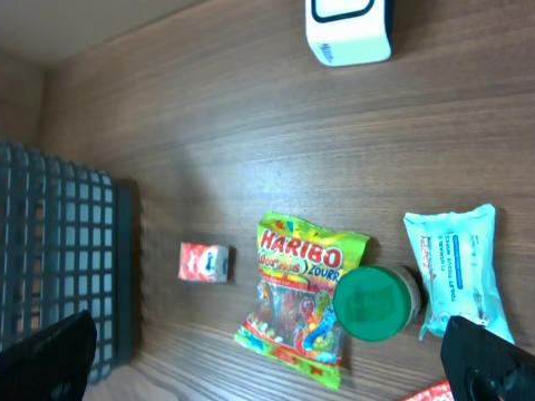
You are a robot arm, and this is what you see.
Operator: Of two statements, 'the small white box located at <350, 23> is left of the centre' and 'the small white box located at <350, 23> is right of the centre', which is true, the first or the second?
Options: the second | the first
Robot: the second
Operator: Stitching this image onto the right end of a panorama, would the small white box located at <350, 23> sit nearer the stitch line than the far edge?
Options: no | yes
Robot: no
